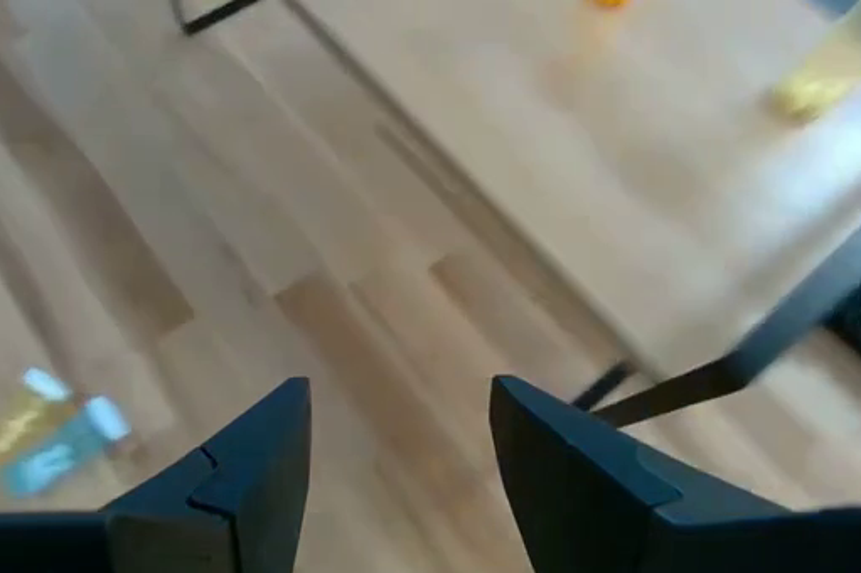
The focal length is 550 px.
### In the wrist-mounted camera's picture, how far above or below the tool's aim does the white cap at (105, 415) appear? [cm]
11.7 down

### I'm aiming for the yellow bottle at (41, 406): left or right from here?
left

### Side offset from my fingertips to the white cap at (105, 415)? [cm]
16.0 to the left

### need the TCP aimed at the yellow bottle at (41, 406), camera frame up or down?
down

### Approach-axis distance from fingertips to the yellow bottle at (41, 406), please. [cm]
18.3

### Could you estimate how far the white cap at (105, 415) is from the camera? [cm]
31.9

